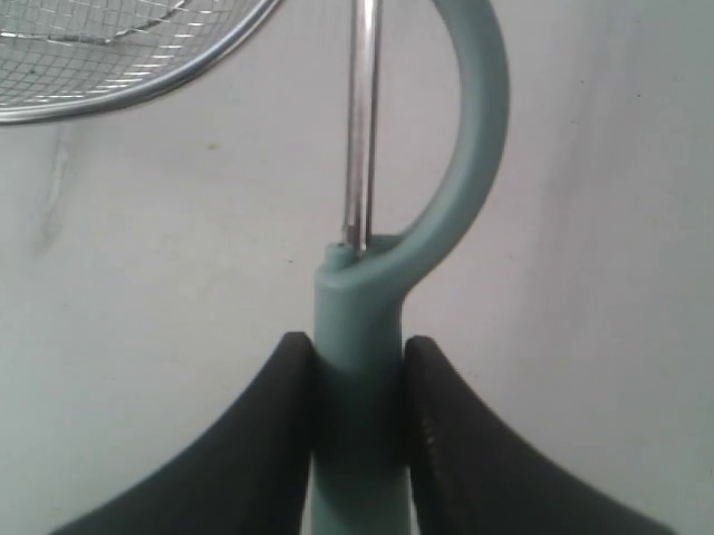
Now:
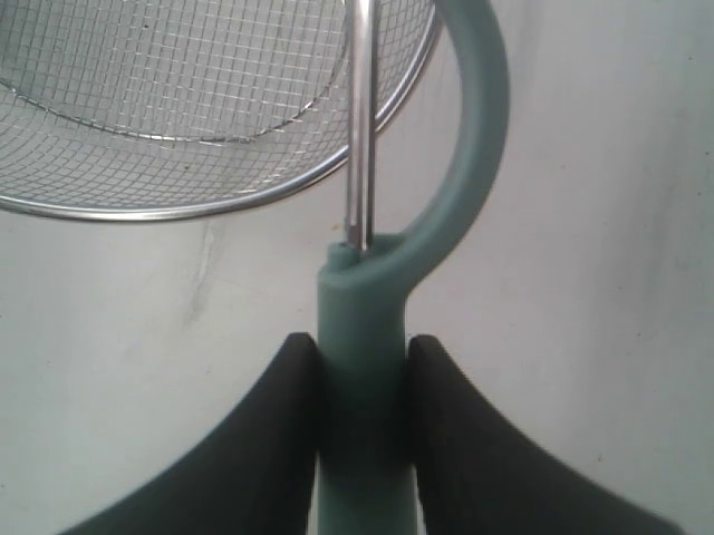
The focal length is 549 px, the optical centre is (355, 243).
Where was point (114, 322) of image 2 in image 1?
out of view
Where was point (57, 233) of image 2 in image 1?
out of view
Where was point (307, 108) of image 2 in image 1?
[177, 8]
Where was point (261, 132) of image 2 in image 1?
[122, 32]
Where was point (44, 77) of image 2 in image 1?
out of view
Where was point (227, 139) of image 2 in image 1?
[80, 39]
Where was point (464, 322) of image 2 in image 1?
hidden
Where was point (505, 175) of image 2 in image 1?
[393, 97]
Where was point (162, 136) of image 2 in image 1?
[0, 32]
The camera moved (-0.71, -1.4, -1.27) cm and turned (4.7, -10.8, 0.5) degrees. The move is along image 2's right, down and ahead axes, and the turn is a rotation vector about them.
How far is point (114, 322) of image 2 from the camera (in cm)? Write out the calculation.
Match in image 1: out of view, so can't triangulate
Estimated depth ≈ 27.9 cm
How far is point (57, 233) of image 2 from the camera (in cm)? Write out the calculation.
Match in image 1: out of view, so can't triangulate
Estimated depth ≈ 28.5 cm
